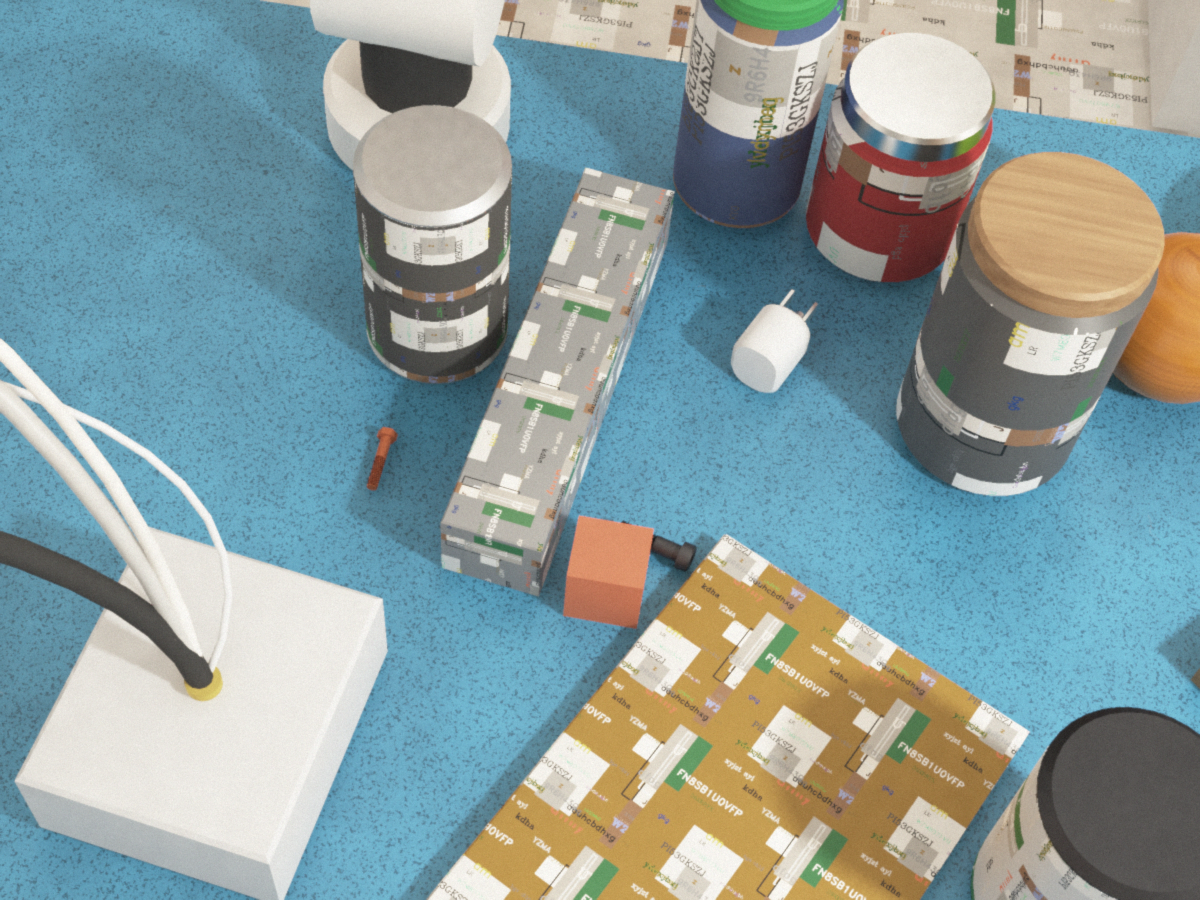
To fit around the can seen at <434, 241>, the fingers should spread 6.4 centimetres.
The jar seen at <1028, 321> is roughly 8.1 centimetres across.
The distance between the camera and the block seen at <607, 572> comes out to 75.0 centimetres.
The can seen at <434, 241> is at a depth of 74.7 centimetres.
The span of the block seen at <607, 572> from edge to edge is 3.1 centimetres.
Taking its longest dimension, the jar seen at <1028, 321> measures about 16.0 centimetres.
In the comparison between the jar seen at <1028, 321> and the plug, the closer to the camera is the jar.
